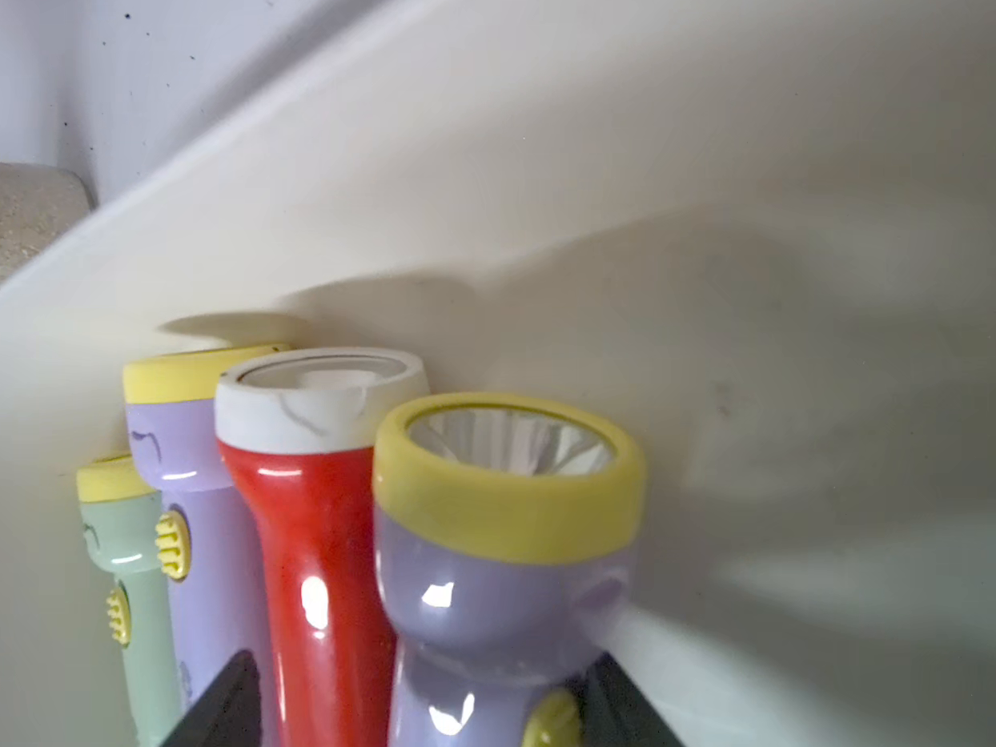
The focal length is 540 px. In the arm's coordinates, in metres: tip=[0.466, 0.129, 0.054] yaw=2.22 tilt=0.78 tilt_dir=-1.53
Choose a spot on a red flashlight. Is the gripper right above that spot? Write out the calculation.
Red flashlight: at (303, 405)
Spot straight below the gripper: (422, 679)
Error right in the picture: about -0.025 m
Error up in the picture: about 0.044 m
Picture right, in the arm's axes = (cos(yaw), sin(yaw)) = (cos(2.22), sin(2.22)) = (-0.605, 0.797)
Picture up, in the arm's axes = (-sin(yaw), cos(yaw)) = (-0.797, -0.605)
Move = error right * picture right + error up * picture up = -0.025 * (-0.605, 0.797) + 0.044 * (-0.797, -0.605) = (-0.020, -0.047) m
New position = tip + move = (0.466, 0.129) + (-0.020, -0.047) = (0.446, 0.082) m
Length of the move = sqrt((-0.020)^2 + (-0.047)^2) = 0.051 m
Lined up (within 0.02 m)? 0.051 >= 0.02, so no
